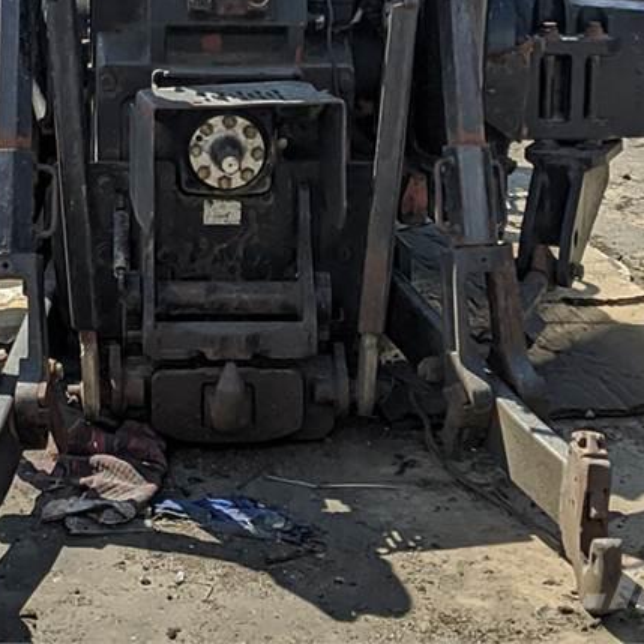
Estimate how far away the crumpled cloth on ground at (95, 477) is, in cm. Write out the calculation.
Edges: (21, 474), (167, 474)
Real size ~ 29.4 cm
Size in the image = 167 - 21 = 146 px
Focal length ~ 2090 px
Depth = focal length * real size / size in the image = 2090 * 29.4 / 146 = 420.9 cm
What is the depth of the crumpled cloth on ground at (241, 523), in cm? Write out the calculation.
Edges: (151, 510), (309, 530)
Real size ~ 31.3 cm
Size in the image = sqrt((309 - 151)**2 + (530 - 510)**2) = 159 px
Depth = focal length * real size / size in the image = 2090 * 31.3 / 159 = 411.4 cm
